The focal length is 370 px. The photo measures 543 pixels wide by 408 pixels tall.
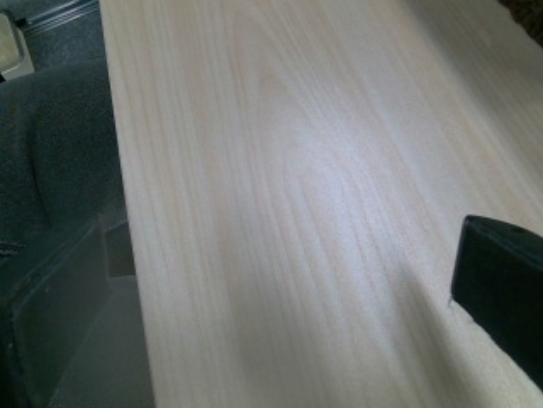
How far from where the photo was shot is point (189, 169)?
0.144 metres

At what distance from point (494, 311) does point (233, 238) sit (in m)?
0.079

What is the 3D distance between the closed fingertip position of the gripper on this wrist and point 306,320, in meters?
0.031

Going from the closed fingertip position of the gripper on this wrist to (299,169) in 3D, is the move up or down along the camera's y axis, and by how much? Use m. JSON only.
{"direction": "up", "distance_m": 0.022}

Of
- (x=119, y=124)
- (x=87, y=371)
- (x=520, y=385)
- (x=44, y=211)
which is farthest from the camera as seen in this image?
(x=44, y=211)

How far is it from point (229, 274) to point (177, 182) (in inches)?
1.69

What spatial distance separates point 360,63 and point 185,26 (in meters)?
0.085

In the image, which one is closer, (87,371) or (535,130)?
(535,130)

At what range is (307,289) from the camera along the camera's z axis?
0.122 meters

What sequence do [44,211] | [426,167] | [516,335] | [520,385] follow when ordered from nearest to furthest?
1. [516,335]
2. [520,385]
3. [426,167]
4. [44,211]

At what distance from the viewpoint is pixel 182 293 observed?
0.125 metres

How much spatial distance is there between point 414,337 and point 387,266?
0.023 metres

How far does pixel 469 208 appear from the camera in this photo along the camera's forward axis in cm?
12.7

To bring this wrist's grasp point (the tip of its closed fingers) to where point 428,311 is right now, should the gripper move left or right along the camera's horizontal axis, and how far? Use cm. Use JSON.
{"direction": "right", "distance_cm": 4.7}

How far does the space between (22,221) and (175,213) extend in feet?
0.557

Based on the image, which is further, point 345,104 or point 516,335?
point 345,104

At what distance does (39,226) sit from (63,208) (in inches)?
0.80

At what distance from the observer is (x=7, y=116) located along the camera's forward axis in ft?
0.825

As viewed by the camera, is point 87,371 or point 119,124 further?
point 87,371

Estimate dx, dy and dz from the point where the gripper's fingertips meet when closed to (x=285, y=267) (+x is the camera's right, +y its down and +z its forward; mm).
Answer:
(4, 13, 13)

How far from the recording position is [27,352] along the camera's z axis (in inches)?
2.27

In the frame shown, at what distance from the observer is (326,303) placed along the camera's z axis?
120 millimetres

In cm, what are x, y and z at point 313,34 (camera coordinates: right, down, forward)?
(1.8, -7.4, 16.4)

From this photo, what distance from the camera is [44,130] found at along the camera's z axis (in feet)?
0.834

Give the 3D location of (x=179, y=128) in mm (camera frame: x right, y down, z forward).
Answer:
(-39, -32, 152)

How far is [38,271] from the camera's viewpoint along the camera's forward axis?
0.208ft

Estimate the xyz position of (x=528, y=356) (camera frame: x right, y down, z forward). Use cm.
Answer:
(5.0, 2.9, 7.5)
